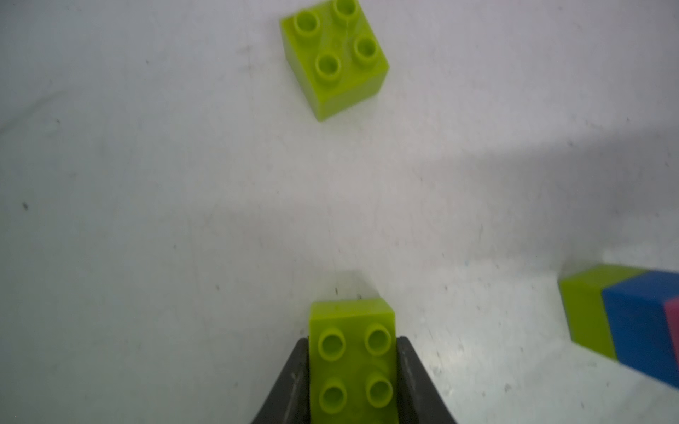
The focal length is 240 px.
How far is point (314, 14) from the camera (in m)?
0.087
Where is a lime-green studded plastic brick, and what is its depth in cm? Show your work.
Position in the image: (333, 52)
Endpoints: (294, 73), (373, 34)
Size in the image = √((373 − 294)² + (73 − 34)²) = 88 px
Physical size ≈ 3.2 cm
Distance = focal length × physical size ÷ size in the image = 240 × 3.2 ÷ 88 = 8.7 cm
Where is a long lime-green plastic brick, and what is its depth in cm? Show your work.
Position in the image: (581, 287)
Endpoints: (580, 344), (606, 264)
Size in the image = √((606 − 580)² + (344 − 264)²) = 84 px
Physical size ≈ 3.9 cm
Distance = focal length × physical size ÷ size in the image = 240 × 3.9 ÷ 84 = 11.1 cm
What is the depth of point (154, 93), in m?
0.090
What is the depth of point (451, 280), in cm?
10.9
